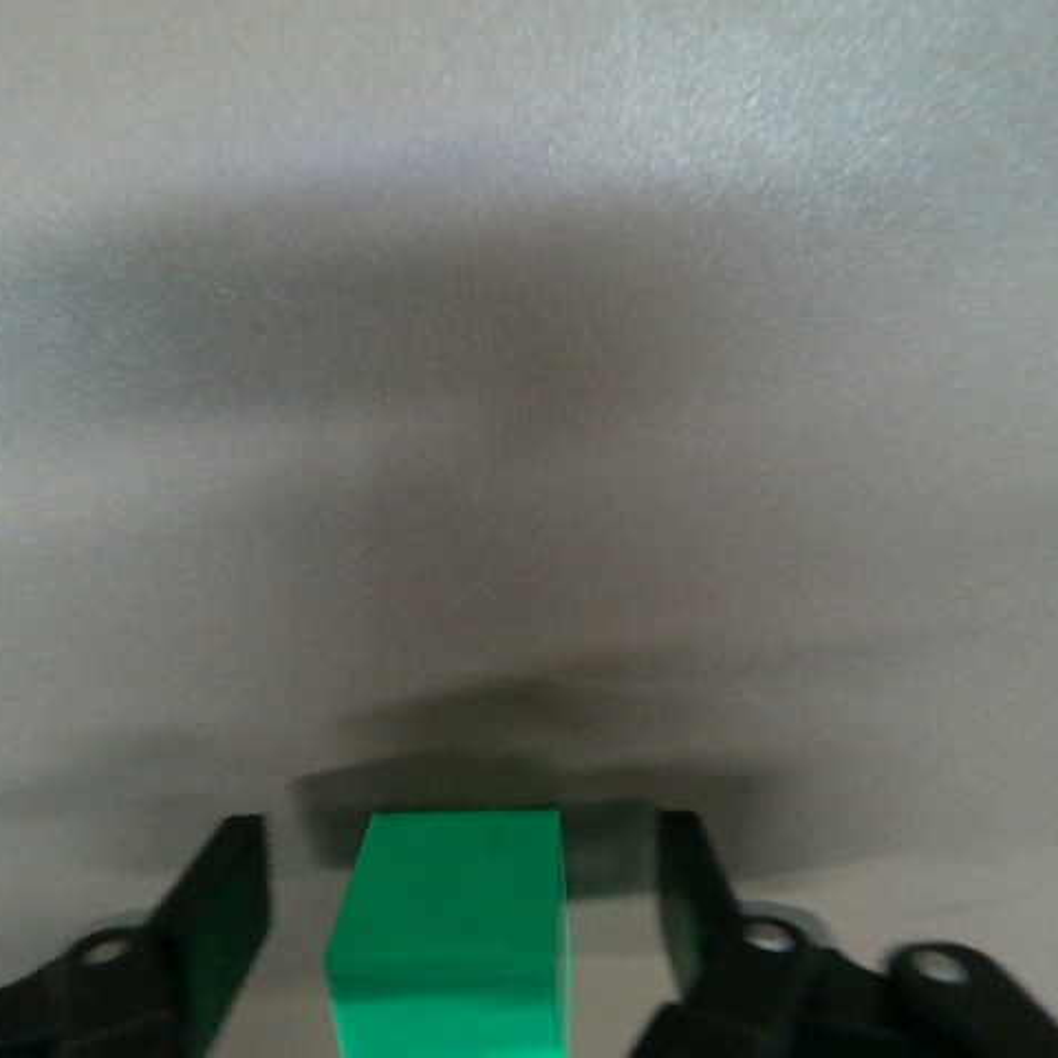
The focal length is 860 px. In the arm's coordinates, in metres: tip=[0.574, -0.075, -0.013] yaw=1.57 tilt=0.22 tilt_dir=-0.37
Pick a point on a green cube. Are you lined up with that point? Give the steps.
Green cube: pixel (448, 948)
Going straight down, the gripper lands at: (463, 842)
Error right in the picture ≈ 0.002 m
Error up in the picture ≈ 0.007 m, ignoring height (the point only appears below the landing spot because of the viewpoint)
Picture right, in the arm's axes = (cos(yaw), sin(yaw)) = (cos(1.57), sin(1.57)) = (0.001, 1.000)
Picture up, in the arm's axes = (-sin(yaw), cos(yaw)) = (-1.000, 0.001)
Move = error right × picture right + error up × picture up = 0.002 × (0.001, 1.000) + 0.007 × (-1.000, 0.001) = (-0.007, 0.002) m
New position = tip + move = (0.574, -0.075) + (-0.007, 0.002) = (0.567, -0.073) m
Length of the move = √((-0.007)² + 0.002²) = 0.007 m
Lined up (within 0.02 m)? 0.007 < 0.02, so yes
